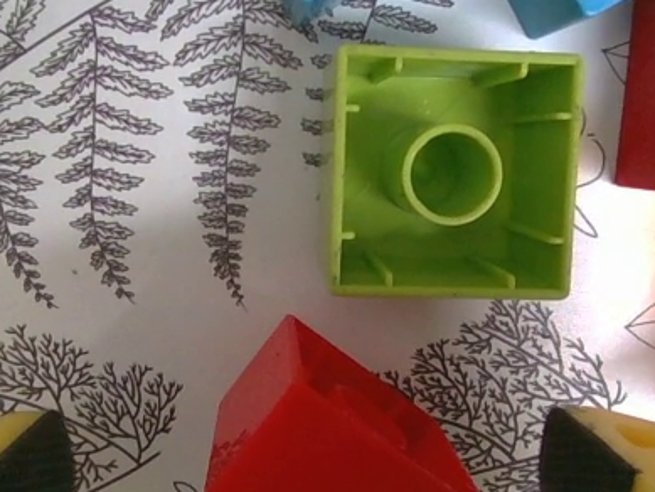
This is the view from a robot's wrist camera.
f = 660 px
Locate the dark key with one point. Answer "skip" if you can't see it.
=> skip
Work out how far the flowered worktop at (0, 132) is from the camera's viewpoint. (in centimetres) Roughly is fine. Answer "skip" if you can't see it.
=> It's 10 centimetres away.
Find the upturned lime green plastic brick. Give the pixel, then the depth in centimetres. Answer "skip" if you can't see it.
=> (455, 169), 10 centimetres
